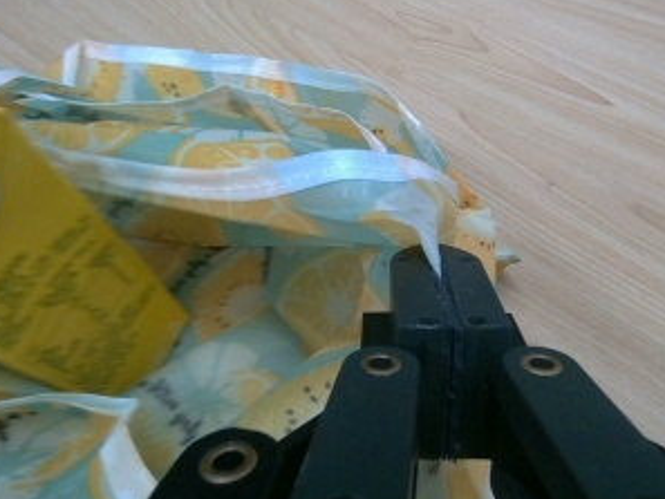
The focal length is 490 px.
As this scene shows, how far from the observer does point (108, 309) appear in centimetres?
15.2

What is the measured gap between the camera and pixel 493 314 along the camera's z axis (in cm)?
7.9

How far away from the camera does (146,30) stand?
297mm

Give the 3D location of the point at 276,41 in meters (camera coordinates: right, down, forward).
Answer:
(-0.030, -0.117, 0.279)

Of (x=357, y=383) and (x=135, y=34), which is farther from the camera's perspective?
(x=135, y=34)

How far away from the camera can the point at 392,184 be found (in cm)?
10.7

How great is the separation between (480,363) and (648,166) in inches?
7.25

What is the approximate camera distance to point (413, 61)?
0.26 meters

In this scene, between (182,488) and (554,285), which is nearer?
(182,488)

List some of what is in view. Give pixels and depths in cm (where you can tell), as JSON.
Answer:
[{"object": "carton", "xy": [16, 278], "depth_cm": 12.1}, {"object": "pale hem", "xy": [256, 184]}]

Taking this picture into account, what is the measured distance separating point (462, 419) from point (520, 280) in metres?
0.12

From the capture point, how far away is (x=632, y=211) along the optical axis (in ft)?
0.64

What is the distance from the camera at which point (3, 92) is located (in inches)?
6.75

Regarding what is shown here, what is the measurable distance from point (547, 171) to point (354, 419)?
7.34 inches

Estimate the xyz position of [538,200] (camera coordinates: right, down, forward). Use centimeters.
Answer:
(8.9, -2.1, 20.2)

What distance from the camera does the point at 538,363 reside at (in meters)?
0.07

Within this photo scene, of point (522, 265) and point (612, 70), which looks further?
point (612, 70)

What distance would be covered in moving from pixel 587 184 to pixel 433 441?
0.560 ft
